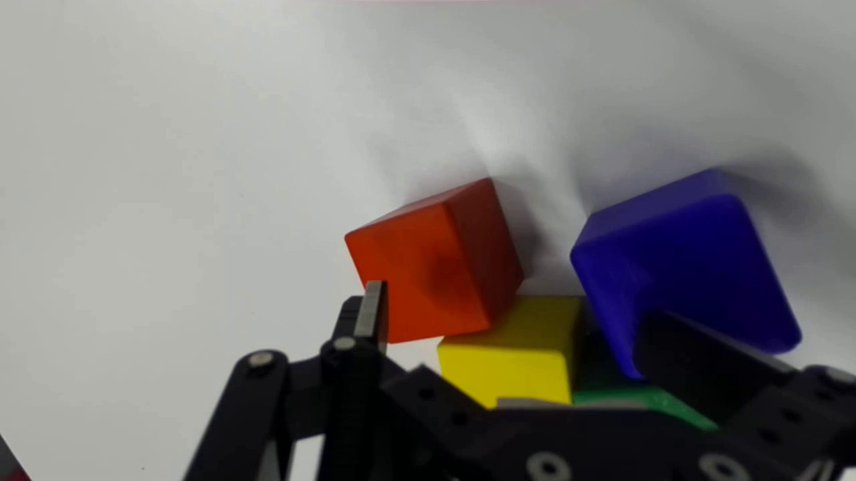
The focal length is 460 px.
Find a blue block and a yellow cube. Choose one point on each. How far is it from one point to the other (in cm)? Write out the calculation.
Blue block: pixel (667, 252), depth ≈ 13.6 cm
Yellow cube: pixel (509, 361), depth ≈ 16.9 cm
Offset in the image plane ≈ 5.8 cm
Depth offset = 16.9 - 13.6 = 3.3 cm
Distance = sqrt(offset in the image plane^2 + depth offset^2) = sqrt(5.8^2 + 3.3^2) = 6.7 cm
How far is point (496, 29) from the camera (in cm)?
18.4
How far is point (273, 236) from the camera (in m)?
0.275
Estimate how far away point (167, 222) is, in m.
0.315
